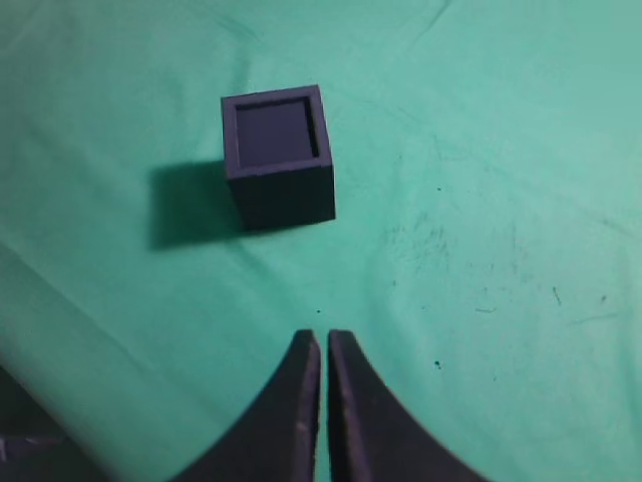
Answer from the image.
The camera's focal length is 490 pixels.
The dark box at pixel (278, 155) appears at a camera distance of 37.6 centimetres.
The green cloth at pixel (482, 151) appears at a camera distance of 45.9 centimetres.
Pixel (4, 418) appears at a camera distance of 37.0 centimetres.
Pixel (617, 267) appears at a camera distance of 39.9 centimetres.
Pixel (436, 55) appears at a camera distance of 51.9 centimetres.
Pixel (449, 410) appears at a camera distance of 35.4 centimetres.
